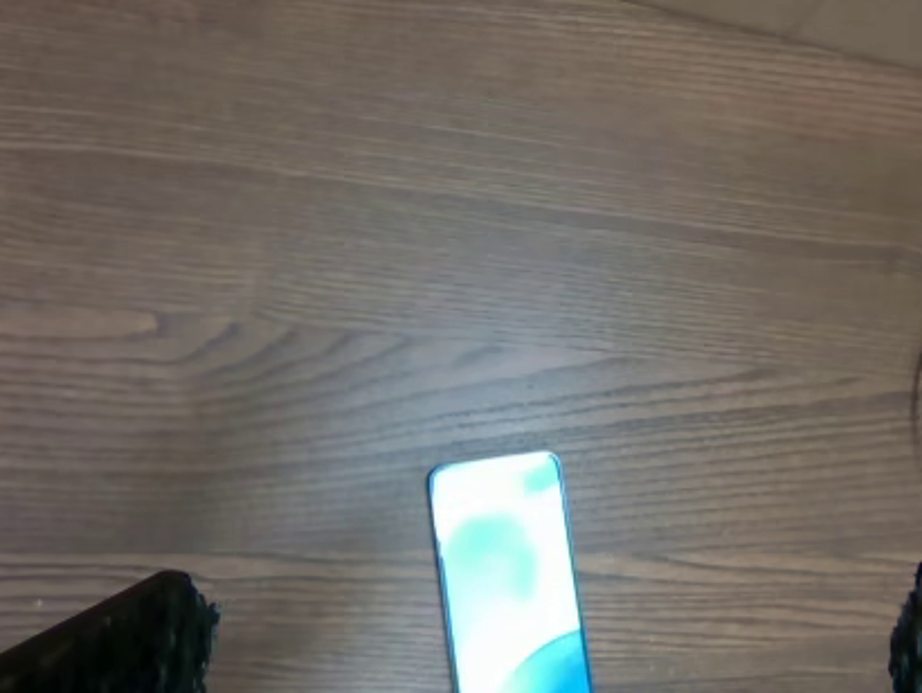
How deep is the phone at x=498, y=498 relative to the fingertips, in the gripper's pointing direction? 0.265 meters
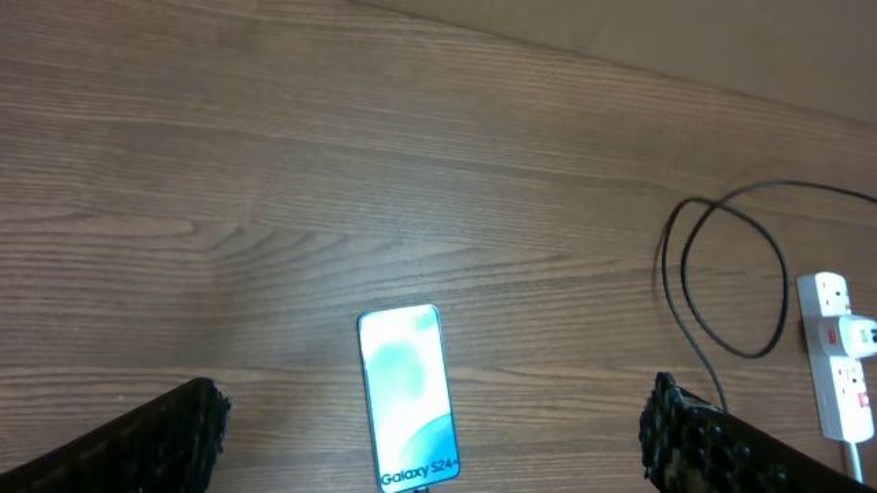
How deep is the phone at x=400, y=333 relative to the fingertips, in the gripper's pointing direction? 0.265 meters
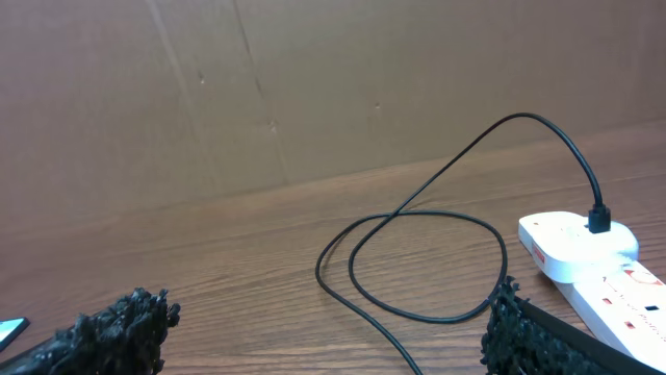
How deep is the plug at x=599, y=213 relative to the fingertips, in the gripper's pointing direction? 0.164 meters
